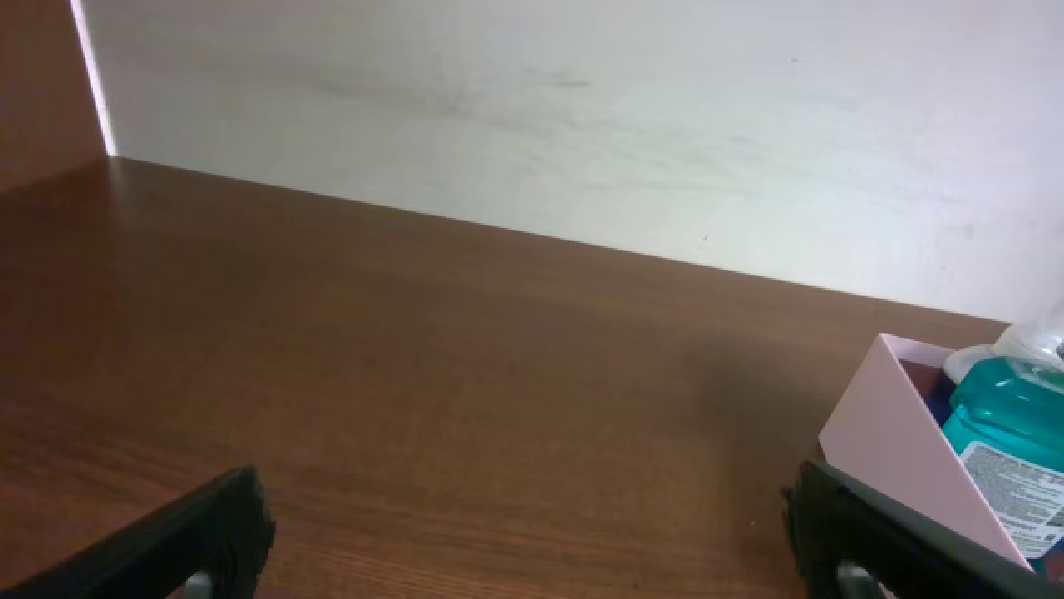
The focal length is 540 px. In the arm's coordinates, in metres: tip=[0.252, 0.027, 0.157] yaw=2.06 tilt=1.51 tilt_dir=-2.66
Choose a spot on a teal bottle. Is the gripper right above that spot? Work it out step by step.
Teal bottle: at (1008, 415)
Where the gripper would land: below the picture
Error right in the picture ~ 0.228 m
Error up in the picture ~ 0.120 m
Picture right, in the arm's axes = (cos(yaw), sin(yaw)) = (cos(2.06), sin(2.06)) = (-0.470, 0.883)
Picture up, in the arm's axes = (-sin(yaw), cos(yaw)) = (-0.883, -0.470)
Move = error right * picture right + error up * picture up = 0.228 * (-0.470, 0.883) + 0.120 * (-0.883, -0.470) = (-0.213, 0.145) m
New position = tip + move = (0.252, 0.027) + (-0.213, 0.145) = (0.039, 0.172) m
Length of the move = sqrt((-0.213)**2 + 0.145**2) = 0.258 m
Lined up (within 0.02 m)? 0.258 >= 0.02, so no
